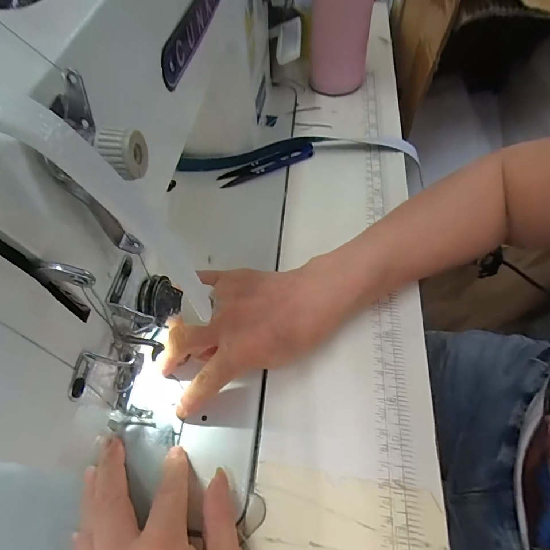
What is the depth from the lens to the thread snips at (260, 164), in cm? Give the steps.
Opposite edges: (217, 180), (313, 146)
Actual span parallel to the image plane ≈ 10.8 cm
Apparent span = √((313 − 217)² + (180 − 146)²) = 102 px
Focal length ≈ 370 px
Distance = focal length × actual span / apparent span = 370 × 10.8 / 102 = 39.2 cm
